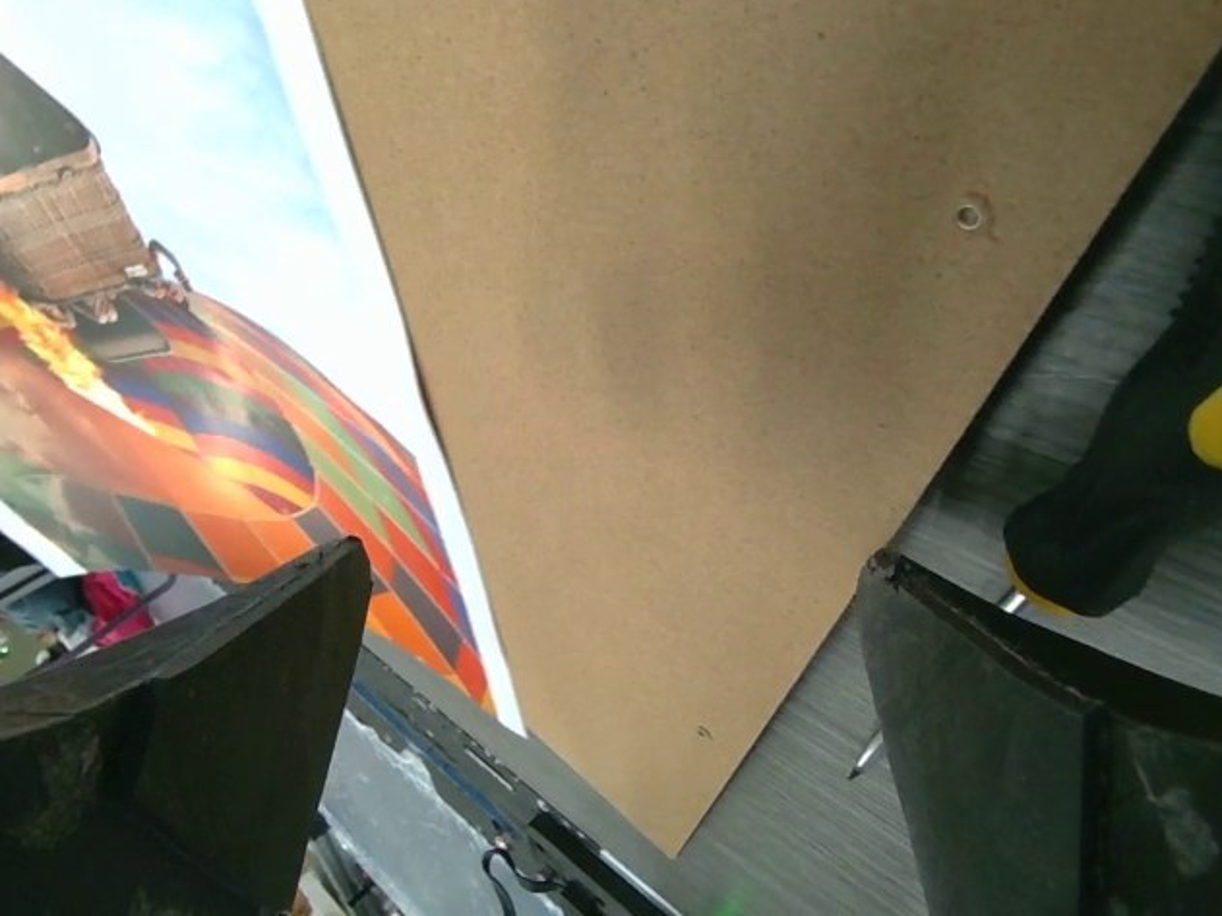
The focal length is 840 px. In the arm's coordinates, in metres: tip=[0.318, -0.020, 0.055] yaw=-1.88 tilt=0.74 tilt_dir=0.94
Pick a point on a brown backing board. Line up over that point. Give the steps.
Brown backing board: at (678, 165)
Where the gripper would land: (713, 478)
Gap right in the picture ≈ -0.006 m
Gap up in the picture ≈ 0.063 m
Picture right, in the arm's axes = (cos(yaw), sin(yaw)) = (cos(-1.88), sin(-1.88)) = (-0.304, -0.953)
Picture up, in the arm's axes = (-sin(yaw), cos(yaw)) = (0.953, -0.304)
Move = gap right * picture right + gap up * picture up = -0.006 * (-0.304, -0.953) + 0.063 * (0.953, -0.304) = (0.062, -0.013) m
New position = tip + move = (0.318, -0.020) + (0.062, -0.013) = (0.380, -0.033) m
Distance to move = sqrt(0.062^2 + (-0.013)^2) = 0.063 m
Lined up to begin with (within 0.02 m)? 0.063 >= 0.02, so no
